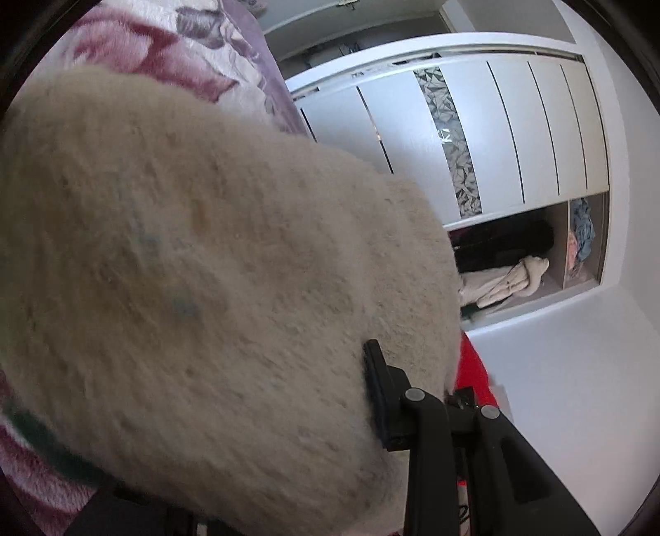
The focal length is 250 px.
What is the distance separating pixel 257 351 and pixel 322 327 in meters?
0.030

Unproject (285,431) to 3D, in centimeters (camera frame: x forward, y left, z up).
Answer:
(6.9, 1.5, -4.8)

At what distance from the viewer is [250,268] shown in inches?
3.53

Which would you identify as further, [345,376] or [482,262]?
[482,262]

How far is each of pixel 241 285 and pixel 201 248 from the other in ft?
0.062

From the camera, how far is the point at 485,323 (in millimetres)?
1499

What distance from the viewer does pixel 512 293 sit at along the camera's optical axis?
1298 millimetres

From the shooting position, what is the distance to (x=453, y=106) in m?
0.853

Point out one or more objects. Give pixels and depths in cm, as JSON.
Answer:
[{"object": "fuzzy cream sweater", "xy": [215, 297], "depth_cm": 7.6}]

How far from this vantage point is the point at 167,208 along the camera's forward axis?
0.070 meters

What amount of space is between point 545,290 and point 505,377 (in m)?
0.807

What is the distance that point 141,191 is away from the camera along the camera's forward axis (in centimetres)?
6.2

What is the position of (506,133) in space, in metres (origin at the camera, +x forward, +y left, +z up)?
(0.852, -0.842, 0.713)

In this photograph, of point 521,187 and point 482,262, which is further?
point 482,262

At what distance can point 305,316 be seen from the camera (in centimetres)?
9.9

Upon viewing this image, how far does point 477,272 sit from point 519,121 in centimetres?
92.2

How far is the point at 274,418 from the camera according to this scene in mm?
70
